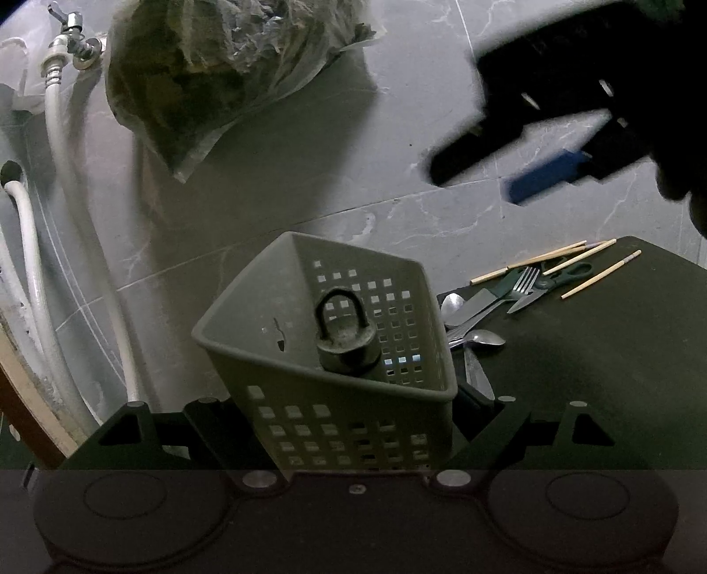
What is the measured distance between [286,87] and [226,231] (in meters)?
0.191

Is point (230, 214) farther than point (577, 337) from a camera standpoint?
Yes

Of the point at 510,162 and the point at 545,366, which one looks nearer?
the point at 545,366

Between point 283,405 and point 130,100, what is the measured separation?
0.229m

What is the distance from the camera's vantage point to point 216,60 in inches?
6.70

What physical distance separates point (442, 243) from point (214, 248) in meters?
0.289

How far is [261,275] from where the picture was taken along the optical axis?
0.158 m

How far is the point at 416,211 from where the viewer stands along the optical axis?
0.396 m

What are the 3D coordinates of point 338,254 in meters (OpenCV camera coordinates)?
(-0.011, -0.028, 0.197)

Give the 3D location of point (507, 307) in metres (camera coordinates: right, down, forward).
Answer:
(0.185, 0.007, 0.374)

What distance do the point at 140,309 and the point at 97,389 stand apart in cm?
14.5

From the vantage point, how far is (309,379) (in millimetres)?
97

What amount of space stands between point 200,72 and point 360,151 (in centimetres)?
21.8

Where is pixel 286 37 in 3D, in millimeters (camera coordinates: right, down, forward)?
(-53, -199, 186)

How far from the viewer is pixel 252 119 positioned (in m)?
0.318

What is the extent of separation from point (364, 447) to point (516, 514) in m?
0.073

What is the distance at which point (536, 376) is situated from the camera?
266 mm

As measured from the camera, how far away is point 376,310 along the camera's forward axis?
7.95 inches

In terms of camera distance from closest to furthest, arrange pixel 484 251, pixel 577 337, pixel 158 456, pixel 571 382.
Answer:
pixel 158 456, pixel 571 382, pixel 577 337, pixel 484 251

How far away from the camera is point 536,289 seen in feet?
1.254

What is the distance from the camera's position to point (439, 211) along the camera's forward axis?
401 millimetres

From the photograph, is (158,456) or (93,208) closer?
(158,456)

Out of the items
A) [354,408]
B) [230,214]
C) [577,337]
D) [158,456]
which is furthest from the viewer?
[230,214]
